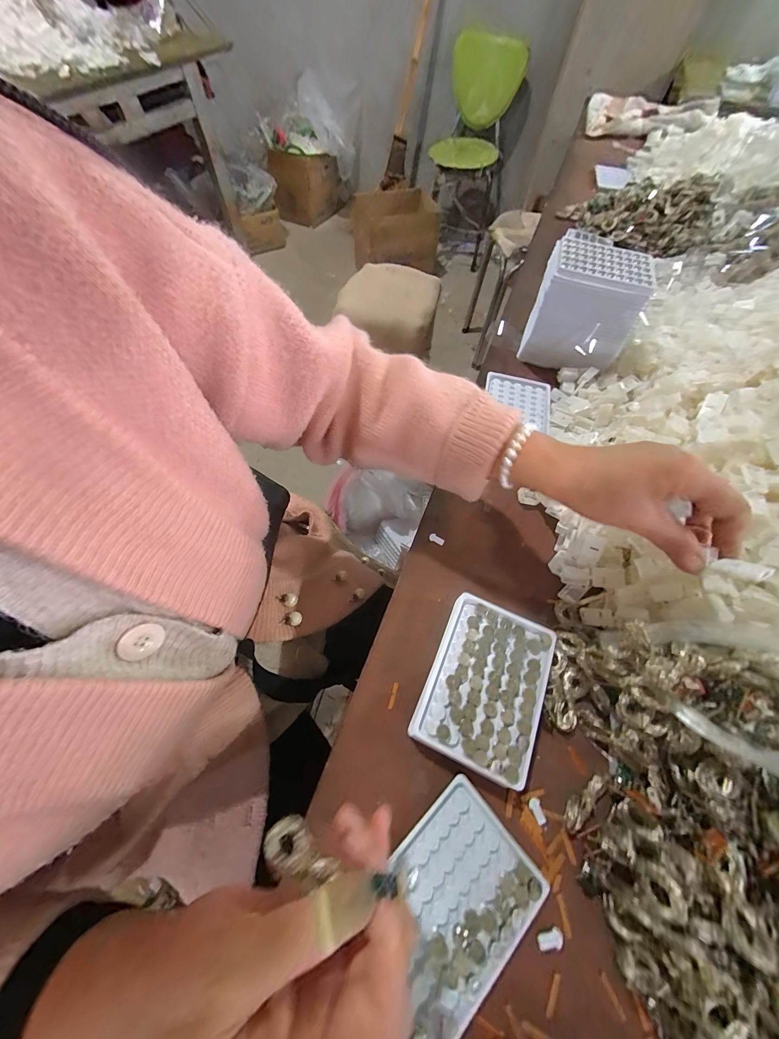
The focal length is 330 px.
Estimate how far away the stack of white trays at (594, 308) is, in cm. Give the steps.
Opposite edges: (602, 238), (557, 370)
Actual size: about 19.9 cm
Size in pixels = sqrt((602 - 557)^2 + (370 - 238)^2) = 139 px
Distance from the camera = focal length * actual size / size in pixels = 330 * 19.9 / 139 = 47.2 cm
